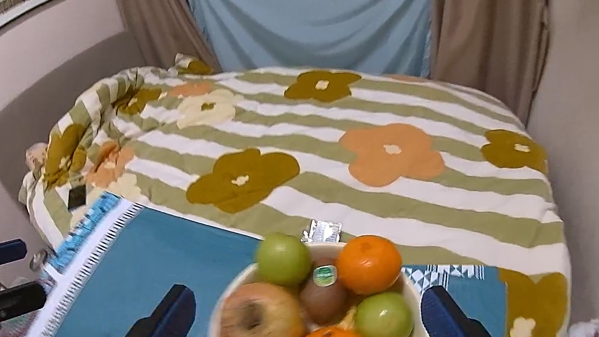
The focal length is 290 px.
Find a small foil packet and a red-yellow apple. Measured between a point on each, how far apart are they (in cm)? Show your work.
Small foil packet: pixel (324, 230), depth: about 59.1 cm
Red-yellow apple: pixel (261, 324), depth: about 21.5 cm
Difference across the image: about 8.8 cm
Depth difference = 59.1 - 21.5 = 37.6 cm
Total distance = sqrt(difference across the image^2 + depth difference^2) = sqrt(8.8^2 + 37.6^2) = 38.6 cm
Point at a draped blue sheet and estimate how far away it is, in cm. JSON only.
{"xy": [315, 7], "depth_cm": 116.5}
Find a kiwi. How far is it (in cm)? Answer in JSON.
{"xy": [323, 298], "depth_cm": 25.4}
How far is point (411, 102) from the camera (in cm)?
88.5
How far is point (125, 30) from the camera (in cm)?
122.0
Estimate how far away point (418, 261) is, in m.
0.51
